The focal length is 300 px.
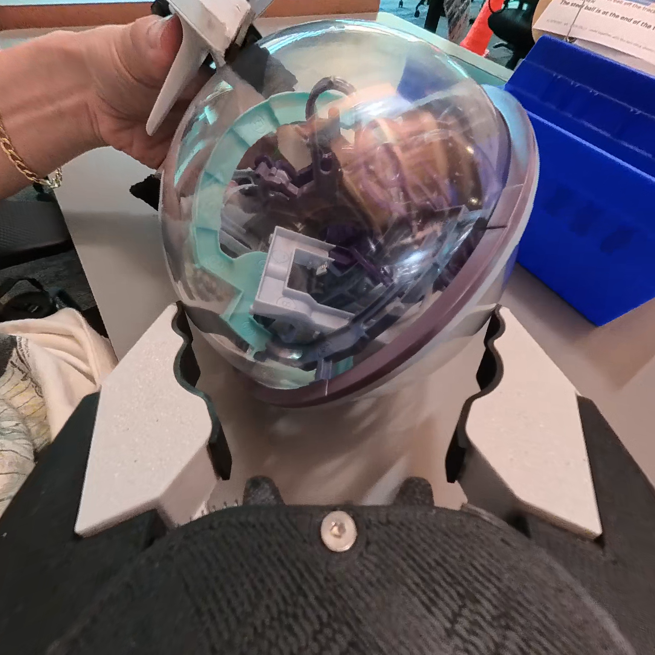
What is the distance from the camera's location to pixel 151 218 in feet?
0.854

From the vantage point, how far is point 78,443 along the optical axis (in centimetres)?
7.0

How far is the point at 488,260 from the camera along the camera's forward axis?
8.2 centimetres

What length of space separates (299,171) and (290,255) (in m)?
0.026

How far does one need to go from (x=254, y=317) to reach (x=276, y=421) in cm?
10.0

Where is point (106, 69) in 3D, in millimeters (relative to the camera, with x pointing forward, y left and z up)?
(163, 118, 138)

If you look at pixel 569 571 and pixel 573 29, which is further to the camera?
pixel 573 29

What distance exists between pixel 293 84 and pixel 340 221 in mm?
45

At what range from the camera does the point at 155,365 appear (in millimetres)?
90

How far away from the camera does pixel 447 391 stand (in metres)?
0.198

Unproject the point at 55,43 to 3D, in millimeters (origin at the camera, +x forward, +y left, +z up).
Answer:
(168, 149, 156)

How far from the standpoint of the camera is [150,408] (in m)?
0.077

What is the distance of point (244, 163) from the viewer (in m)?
0.096

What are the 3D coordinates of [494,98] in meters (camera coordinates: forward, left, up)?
(0.091, -0.053, 0.072)

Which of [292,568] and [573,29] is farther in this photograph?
[573,29]

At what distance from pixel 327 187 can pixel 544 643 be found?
0.332ft

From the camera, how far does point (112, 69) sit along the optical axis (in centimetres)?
16.2

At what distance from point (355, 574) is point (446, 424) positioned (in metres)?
0.159

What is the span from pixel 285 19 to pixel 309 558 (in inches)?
34.09

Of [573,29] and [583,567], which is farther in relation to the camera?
[573,29]

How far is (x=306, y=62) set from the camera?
0.092m
